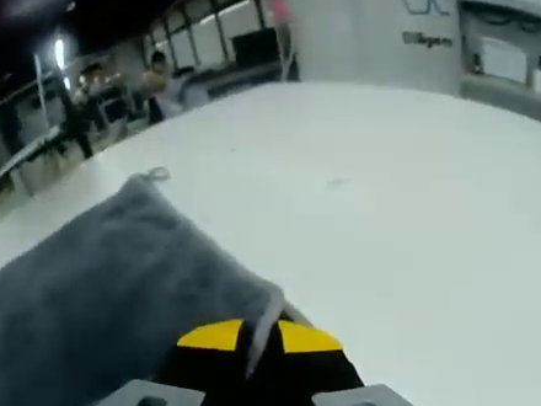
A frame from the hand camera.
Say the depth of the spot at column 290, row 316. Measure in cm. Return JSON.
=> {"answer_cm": 16.3}
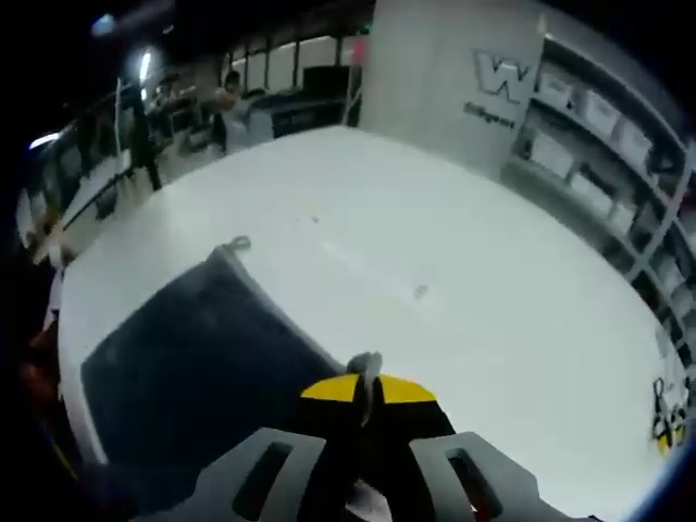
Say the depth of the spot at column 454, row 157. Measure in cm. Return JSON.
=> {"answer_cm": 206.0}
